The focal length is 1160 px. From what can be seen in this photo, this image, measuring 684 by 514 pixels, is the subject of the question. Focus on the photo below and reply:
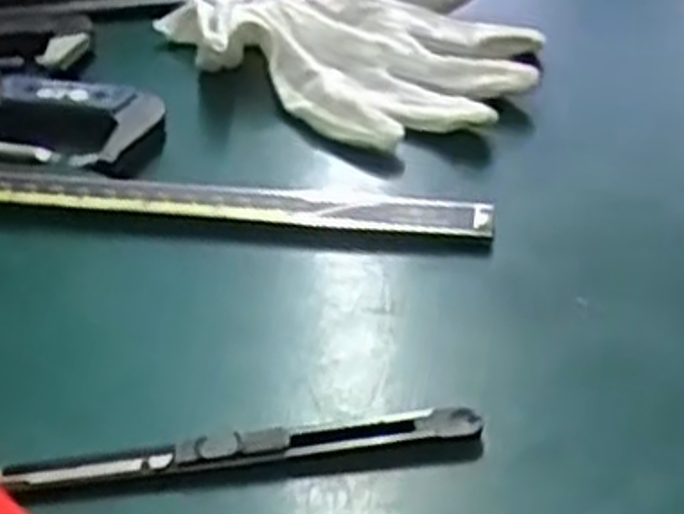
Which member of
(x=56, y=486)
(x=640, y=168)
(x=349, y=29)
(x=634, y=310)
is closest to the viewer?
(x=56, y=486)

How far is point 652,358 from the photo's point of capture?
1.166 feet

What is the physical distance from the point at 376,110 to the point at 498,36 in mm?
67

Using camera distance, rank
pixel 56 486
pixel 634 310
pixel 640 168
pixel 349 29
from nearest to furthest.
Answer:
pixel 56 486 < pixel 634 310 < pixel 640 168 < pixel 349 29

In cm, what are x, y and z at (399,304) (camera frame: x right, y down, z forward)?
(1.9, 1.5, 37.7)

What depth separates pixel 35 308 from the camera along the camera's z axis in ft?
1.248

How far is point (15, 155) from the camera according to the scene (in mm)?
423

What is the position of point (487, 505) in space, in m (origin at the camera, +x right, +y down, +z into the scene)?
(0.040, 0.069, 0.320)

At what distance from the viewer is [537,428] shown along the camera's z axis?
0.335 metres

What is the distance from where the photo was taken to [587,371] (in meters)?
0.352

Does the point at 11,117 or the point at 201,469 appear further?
the point at 11,117

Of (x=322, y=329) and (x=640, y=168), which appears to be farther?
(x=640, y=168)

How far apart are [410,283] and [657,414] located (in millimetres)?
91

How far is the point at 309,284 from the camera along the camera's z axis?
39.1cm

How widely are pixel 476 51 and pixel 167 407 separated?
0.646 ft

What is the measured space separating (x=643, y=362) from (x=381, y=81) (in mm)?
161

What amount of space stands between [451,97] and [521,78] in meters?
0.031

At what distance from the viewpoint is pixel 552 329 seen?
365 mm

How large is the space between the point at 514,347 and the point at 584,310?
2.9 centimetres

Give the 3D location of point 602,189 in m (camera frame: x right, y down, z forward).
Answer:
(0.091, -0.024, 0.411)

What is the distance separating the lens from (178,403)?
0.365 meters

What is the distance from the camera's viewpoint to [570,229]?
15.81 inches

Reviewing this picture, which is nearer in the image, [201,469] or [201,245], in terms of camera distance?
[201,469]
